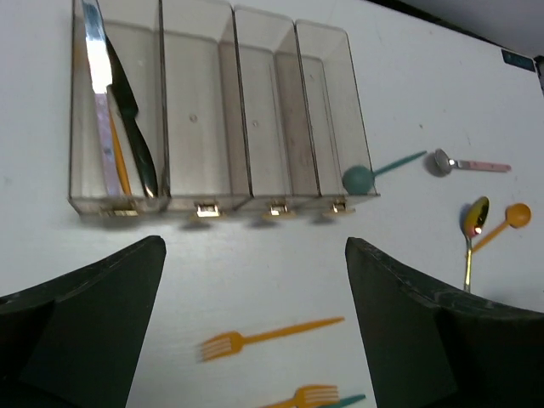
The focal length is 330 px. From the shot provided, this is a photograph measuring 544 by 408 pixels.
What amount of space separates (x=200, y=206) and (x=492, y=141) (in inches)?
22.33

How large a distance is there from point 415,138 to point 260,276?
34.2cm

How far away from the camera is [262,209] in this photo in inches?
15.31

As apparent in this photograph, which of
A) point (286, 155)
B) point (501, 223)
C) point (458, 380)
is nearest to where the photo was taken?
point (458, 380)

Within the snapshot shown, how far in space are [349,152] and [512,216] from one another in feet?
1.154

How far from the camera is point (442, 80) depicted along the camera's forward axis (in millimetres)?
588

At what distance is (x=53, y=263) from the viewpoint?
0.305m

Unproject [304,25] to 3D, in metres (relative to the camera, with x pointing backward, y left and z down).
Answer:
(-0.416, -0.049, -0.227)

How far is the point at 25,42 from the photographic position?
337mm

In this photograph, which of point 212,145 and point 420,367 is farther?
point 212,145

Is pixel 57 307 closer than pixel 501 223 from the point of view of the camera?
Yes

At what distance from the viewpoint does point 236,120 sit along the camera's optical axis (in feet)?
1.318

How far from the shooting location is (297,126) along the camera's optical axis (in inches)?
15.76

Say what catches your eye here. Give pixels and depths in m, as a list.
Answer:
- black plastic knife [134, 127]: 0.355 m
- pale handle [106, 144]: 0.325 m
- orange spoon [510, 217]: 0.567 m

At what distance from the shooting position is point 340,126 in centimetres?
45.3

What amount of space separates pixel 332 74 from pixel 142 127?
0.270 meters

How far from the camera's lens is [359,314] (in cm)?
12.8

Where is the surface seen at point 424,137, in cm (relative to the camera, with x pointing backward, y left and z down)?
(-53.7, -25.7, -11.3)
